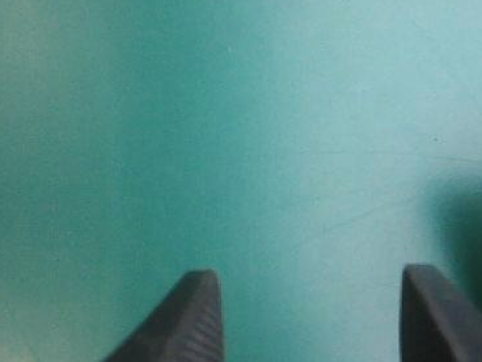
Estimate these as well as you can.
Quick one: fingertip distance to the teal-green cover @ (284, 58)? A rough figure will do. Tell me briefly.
Roughly 302 mm.
